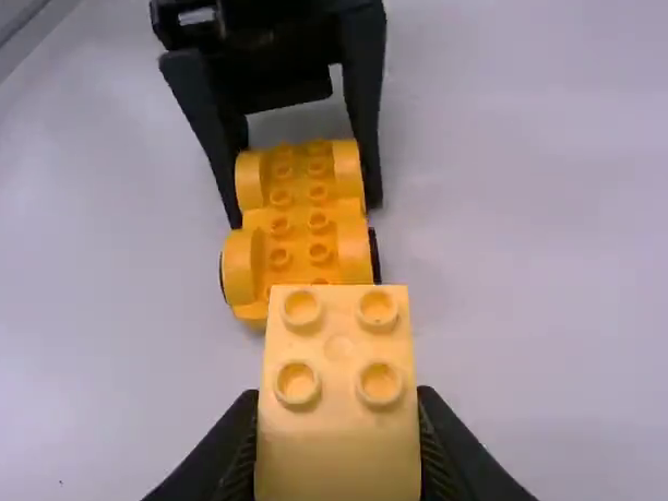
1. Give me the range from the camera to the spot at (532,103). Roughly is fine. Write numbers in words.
twenty-four centimetres
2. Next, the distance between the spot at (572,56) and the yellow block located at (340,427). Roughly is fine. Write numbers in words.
twenty-eight centimetres
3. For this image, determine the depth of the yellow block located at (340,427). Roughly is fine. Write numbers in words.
eight centimetres
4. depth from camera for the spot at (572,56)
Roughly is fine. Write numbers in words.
twenty-six centimetres
